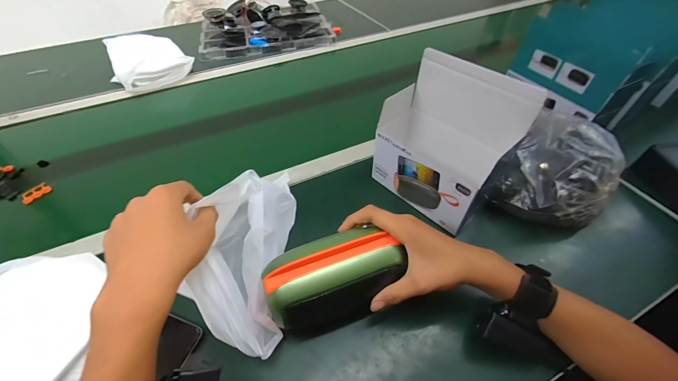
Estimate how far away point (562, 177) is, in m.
0.387
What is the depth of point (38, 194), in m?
0.505
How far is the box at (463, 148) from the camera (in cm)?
43.0
